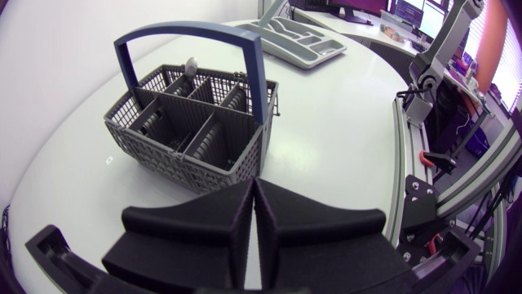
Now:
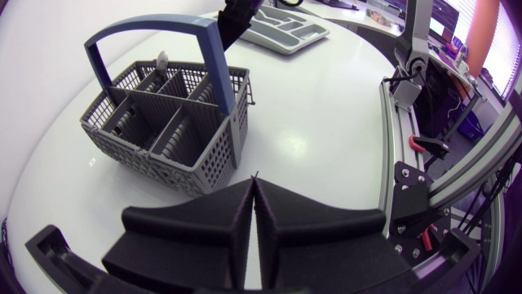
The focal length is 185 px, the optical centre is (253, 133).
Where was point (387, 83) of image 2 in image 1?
[401, 100]
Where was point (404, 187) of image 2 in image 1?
[413, 198]
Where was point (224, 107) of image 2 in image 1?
[260, 116]
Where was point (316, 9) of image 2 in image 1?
[332, 23]
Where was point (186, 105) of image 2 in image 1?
[218, 112]
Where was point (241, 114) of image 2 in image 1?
[269, 124]
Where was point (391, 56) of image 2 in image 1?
[404, 73]
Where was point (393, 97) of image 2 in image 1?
[406, 114]
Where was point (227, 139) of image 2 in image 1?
[256, 147]
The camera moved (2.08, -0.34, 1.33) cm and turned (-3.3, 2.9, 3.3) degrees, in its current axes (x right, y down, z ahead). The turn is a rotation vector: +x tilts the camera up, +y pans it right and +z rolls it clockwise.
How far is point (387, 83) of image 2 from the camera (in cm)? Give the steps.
In image 1: (401, 100)
Lens distortion: too large to triangulate
Depth by eye ≈ 35.7 cm
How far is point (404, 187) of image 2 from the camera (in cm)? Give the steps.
In image 1: (413, 198)
Lens distortion: too large to triangulate
Depth by eye ≈ 19.4 cm
